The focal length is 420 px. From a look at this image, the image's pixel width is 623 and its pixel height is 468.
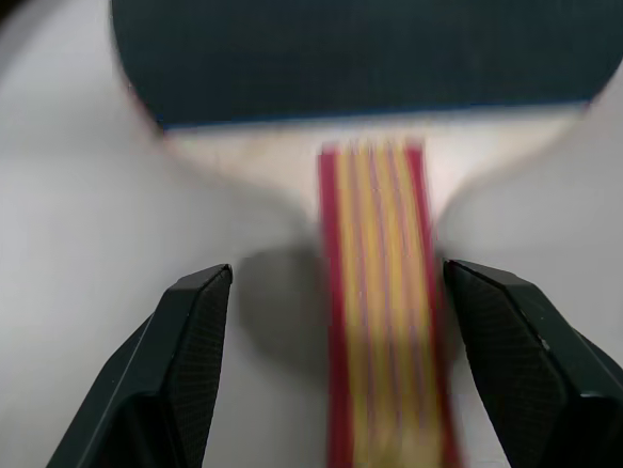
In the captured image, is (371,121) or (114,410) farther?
(371,121)

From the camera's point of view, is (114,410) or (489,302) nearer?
(114,410)

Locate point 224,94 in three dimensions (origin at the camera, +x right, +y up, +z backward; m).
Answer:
(-0.023, 0.036, -0.108)

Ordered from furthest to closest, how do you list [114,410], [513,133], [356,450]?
[513,133] → [356,450] → [114,410]

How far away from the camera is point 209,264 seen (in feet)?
0.36

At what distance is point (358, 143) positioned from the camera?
0.11m

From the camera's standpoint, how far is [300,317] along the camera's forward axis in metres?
0.11

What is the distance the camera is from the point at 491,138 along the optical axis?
4.40 inches

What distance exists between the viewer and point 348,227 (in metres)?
0.10

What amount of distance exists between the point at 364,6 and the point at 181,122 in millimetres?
59

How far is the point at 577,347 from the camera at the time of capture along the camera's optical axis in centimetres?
6.7

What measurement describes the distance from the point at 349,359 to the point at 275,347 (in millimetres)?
23

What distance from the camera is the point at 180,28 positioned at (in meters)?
0.12

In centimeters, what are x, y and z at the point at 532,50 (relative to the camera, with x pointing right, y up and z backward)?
(6.0, 5.0, -11.6)

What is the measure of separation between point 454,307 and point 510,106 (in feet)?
0.18

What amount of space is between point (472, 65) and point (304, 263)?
6.9cm

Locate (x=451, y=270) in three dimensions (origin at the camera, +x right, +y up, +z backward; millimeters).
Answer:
(34, -9, -105)

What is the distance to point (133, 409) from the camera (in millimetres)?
59

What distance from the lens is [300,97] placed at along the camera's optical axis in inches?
4.35

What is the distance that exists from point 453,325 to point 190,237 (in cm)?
7.2

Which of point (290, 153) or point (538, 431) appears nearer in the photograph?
point (538, 431)

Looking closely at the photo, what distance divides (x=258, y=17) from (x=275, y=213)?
5.3 centimetres

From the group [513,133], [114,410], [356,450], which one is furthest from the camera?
[513,133]
